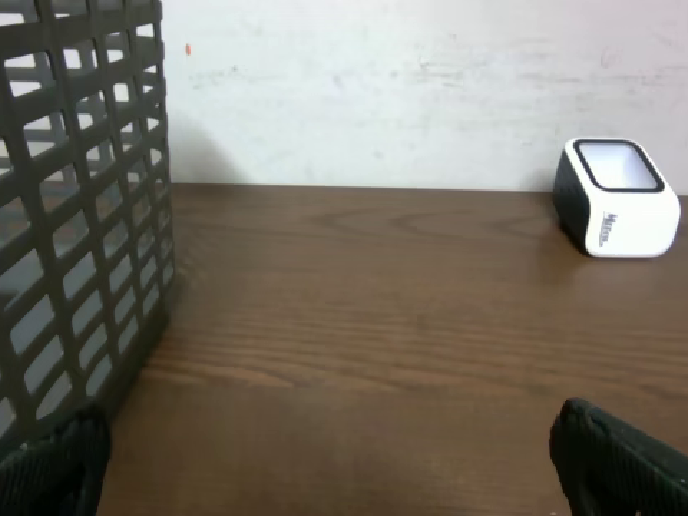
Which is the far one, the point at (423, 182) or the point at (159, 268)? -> The point at (423, 182) is further.
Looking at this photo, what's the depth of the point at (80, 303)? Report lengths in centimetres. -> Somewhere near 22.0 centimetres.
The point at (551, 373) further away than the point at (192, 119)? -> nope
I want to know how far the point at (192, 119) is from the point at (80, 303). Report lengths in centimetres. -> It's about 40.8 centimetres.
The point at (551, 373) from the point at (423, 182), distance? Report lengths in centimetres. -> I get 33.0 centimetres.
